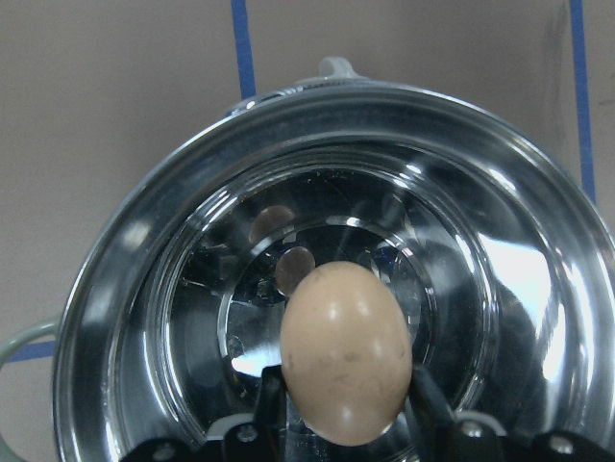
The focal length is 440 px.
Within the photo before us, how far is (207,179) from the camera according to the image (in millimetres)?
173

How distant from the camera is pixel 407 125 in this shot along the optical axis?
181 mm

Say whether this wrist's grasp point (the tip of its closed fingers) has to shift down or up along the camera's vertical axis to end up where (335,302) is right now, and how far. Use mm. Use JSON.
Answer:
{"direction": "up", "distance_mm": 34}

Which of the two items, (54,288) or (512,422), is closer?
(512,422)

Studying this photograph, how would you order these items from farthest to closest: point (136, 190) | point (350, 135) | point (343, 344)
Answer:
1. point (350, 135)
2. point (136, 190)
3. point (343, 344)

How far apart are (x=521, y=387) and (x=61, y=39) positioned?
0.34 m

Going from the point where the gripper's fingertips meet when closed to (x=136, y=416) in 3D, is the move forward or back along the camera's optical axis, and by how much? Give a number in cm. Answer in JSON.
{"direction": "forward", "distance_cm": 2.6}

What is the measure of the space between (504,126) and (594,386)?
0.13 m

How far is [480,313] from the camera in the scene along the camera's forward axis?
0.25 meters

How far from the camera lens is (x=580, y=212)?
188 mm

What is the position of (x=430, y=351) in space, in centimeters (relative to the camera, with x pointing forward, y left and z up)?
(27.3, -7.3, -7.5)

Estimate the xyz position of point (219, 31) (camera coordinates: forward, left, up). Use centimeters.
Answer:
(29.0, 6.0, 13.0)

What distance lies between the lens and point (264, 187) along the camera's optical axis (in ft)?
0.75

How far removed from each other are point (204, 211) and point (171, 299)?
0.154ft

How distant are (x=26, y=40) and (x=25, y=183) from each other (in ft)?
0.29

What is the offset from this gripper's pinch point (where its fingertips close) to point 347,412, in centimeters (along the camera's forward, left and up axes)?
(-2.4, 0.1, 0.3)

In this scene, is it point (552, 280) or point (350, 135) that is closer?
point (350, 135)

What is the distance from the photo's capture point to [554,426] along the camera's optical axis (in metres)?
0.21

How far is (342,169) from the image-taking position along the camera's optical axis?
235 millimetres

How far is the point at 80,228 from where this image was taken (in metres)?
0.29

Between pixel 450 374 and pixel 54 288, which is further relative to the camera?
pixel 54 288

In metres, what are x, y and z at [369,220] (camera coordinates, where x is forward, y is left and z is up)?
(0.258, -0.034, 0.005)

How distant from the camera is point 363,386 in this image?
5.38 inches

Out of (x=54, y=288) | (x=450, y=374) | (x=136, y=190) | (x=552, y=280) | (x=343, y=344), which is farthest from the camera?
(x=54, y=288)

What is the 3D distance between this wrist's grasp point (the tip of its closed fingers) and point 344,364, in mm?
29

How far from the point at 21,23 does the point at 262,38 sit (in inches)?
5.88

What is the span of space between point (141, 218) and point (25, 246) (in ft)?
0.55
